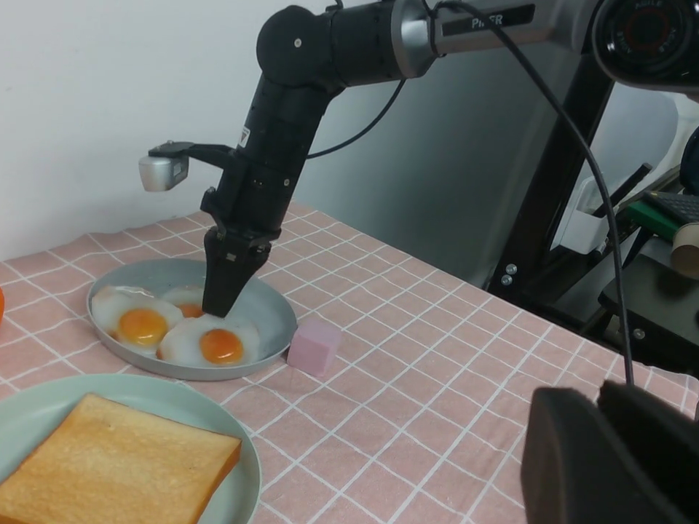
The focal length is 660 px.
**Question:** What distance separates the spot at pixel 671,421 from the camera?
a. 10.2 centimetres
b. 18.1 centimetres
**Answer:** a

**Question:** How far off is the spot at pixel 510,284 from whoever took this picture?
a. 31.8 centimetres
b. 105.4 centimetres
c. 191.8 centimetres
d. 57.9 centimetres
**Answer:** b

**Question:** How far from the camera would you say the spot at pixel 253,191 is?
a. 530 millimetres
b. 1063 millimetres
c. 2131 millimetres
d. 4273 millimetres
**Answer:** a

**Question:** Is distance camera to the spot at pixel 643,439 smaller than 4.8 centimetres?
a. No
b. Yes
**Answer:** a

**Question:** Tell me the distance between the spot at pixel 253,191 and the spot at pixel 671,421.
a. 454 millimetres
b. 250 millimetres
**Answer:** a

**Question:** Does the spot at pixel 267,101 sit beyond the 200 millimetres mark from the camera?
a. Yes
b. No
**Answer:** a

